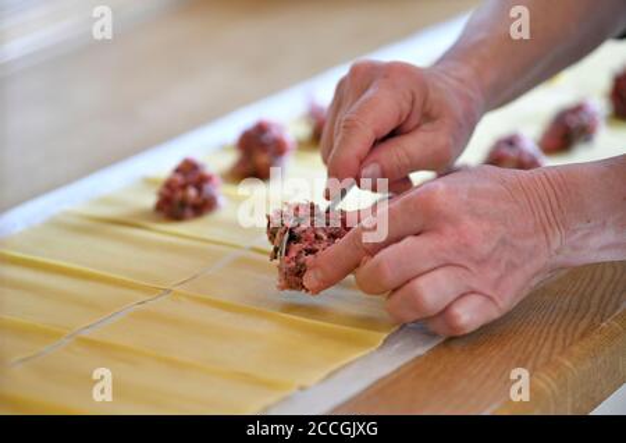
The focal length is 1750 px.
Euclidean distance the ball of minced meat located at (262, 149) to the portion of ground meat located at (302, 238): 22.4cm
range the spot at (621, 181) to the spot at (11, 364): 32.1cm
distant one of the ball of minced meat located at (262, 149), the portion of ground meat located at (302, 238): the ball of minced meat
range to the spot at (54, 206): 107.5cm
excess range of the spot at (99, 191) relative to the spot at (621, 181): 21.3cm
camera range to the spot at (11, 364): 86.8cm
the spot at (54, 206) to the spot at (99, 191) dist: 3.8cm
